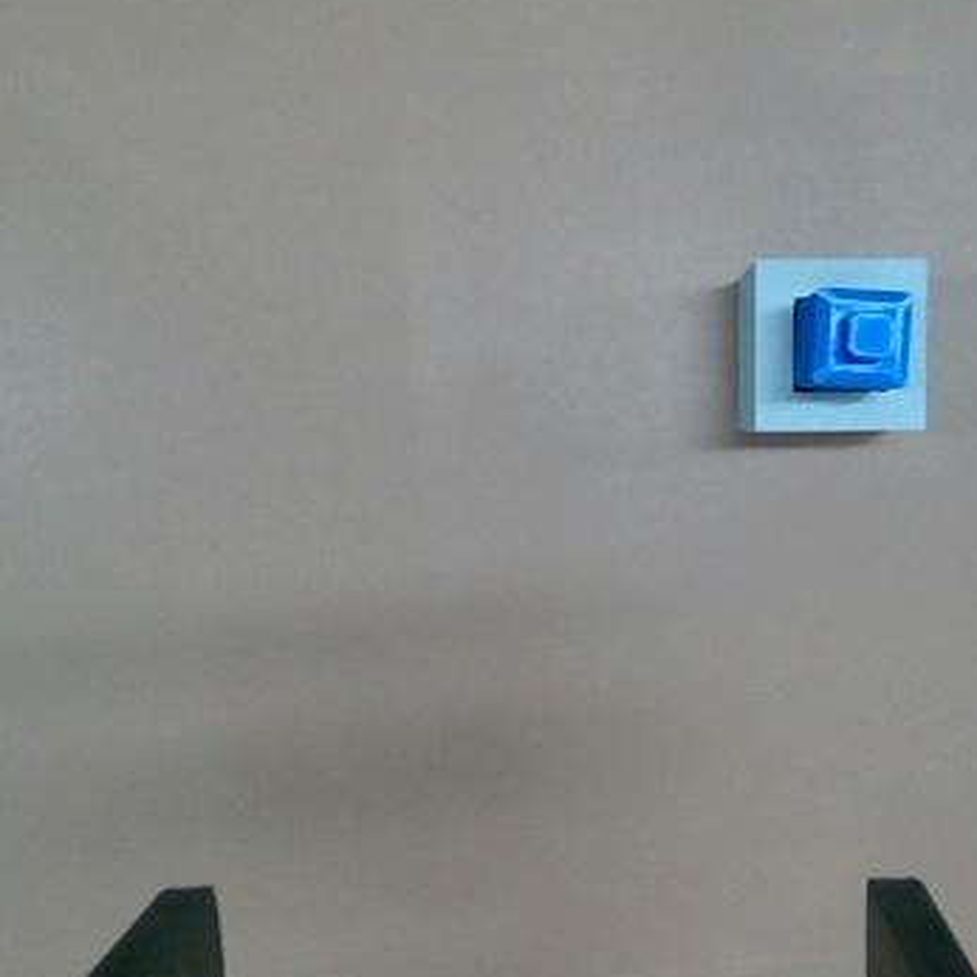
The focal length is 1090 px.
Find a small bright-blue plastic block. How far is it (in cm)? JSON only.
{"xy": [851, 331], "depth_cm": 53.4}
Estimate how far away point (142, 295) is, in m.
0.643
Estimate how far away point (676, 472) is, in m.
0.654
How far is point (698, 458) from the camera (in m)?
0.653
